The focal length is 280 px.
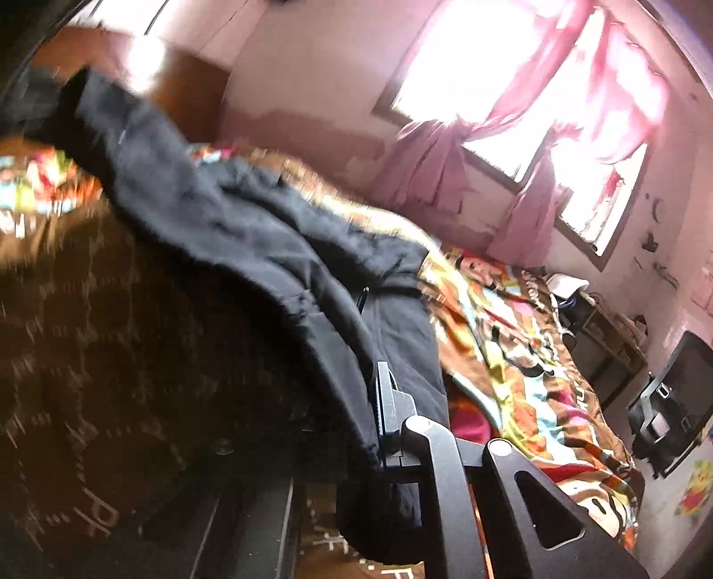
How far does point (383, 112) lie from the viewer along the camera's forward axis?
1148 millimetres

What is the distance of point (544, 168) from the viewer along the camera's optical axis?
1136 millimetres

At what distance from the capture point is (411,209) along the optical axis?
131.6cm

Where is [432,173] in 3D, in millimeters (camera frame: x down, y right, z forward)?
(-626, 354, 1197)

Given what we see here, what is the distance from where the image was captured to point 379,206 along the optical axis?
1292 mm

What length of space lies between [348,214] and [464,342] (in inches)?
21.59

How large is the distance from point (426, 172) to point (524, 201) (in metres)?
0.575

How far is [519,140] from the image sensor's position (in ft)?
3.797

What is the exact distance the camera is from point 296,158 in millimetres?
1301

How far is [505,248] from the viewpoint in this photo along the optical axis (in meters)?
1.324

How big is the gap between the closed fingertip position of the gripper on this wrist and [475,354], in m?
0.277

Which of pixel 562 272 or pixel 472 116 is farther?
pixel 562 272

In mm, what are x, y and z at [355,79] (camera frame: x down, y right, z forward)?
(-1148, -23, 1067)

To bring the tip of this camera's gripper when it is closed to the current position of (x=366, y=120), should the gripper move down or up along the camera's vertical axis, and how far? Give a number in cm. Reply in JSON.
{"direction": "up", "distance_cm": 96.4}

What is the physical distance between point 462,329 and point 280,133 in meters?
1.401

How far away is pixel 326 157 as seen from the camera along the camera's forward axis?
128.9 cm

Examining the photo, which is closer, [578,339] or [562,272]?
[578,339]

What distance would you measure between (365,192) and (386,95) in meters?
0.553

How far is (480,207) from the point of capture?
1314 mm

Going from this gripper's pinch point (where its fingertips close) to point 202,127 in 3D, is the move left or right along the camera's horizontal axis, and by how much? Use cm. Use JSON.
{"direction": "left", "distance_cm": 86.3}

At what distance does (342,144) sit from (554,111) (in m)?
1.275

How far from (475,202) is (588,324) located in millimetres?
976

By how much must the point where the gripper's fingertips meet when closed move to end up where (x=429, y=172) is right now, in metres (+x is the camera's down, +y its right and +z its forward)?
(-0.664, 0.336, 1.064)

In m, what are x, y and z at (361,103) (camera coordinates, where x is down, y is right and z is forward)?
(-1.017, 0.007, 1.134)
